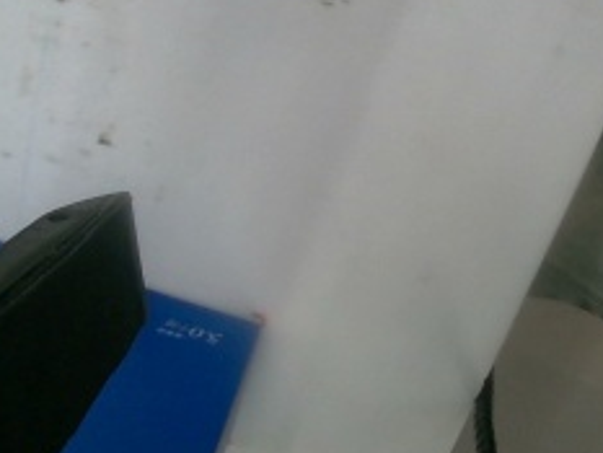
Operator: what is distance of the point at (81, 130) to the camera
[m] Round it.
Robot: 0.32 metres
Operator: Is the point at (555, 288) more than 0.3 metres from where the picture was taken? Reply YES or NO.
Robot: YES
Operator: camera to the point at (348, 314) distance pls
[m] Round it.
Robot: 0.34 metres
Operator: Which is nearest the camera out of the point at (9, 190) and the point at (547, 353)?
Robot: the point at (9, 190)
